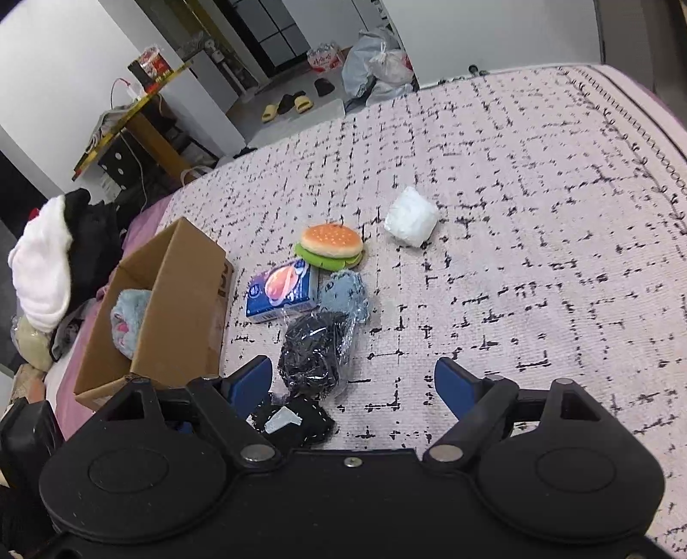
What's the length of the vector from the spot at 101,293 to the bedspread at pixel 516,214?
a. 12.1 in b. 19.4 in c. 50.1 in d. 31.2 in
d.
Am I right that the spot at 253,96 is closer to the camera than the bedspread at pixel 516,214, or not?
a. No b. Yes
a.
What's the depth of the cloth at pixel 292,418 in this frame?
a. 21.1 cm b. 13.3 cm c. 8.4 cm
a.
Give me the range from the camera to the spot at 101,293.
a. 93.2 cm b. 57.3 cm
b.
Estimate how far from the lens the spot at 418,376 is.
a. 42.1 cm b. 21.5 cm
b.
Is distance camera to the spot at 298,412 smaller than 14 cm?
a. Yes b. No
b.
